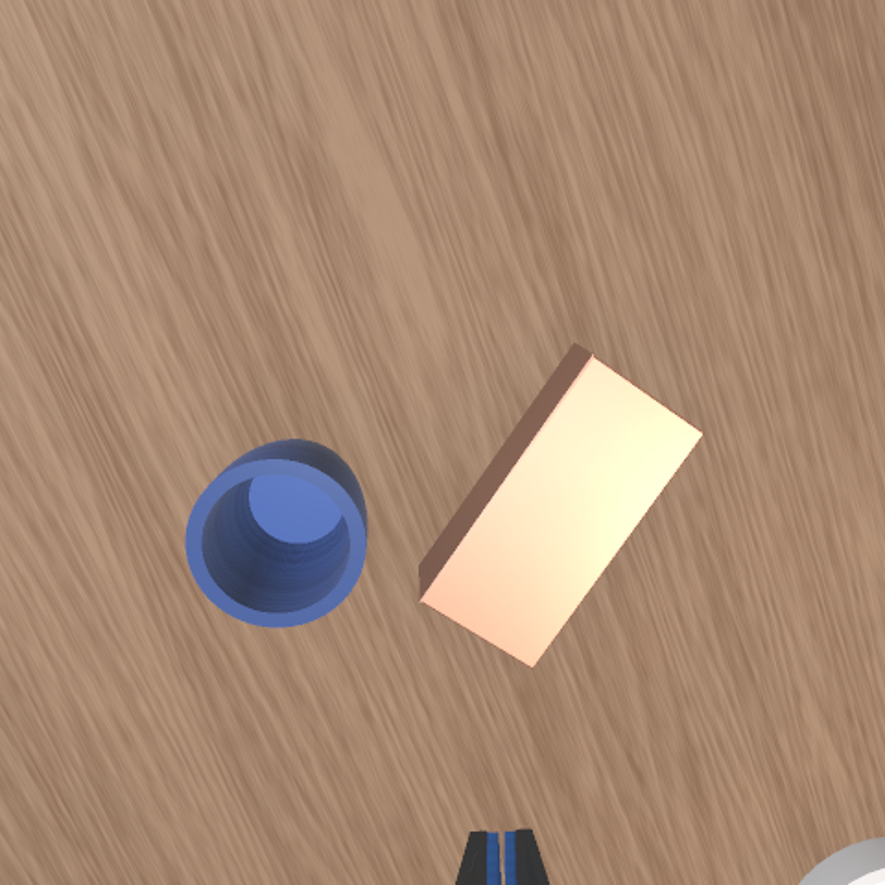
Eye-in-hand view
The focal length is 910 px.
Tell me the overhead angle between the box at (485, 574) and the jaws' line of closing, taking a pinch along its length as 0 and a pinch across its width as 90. about 53 degrees
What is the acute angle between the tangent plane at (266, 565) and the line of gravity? about 7 degrees
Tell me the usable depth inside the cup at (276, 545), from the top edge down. about 5.1 centimetres
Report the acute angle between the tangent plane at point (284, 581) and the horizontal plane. about 85 degrees
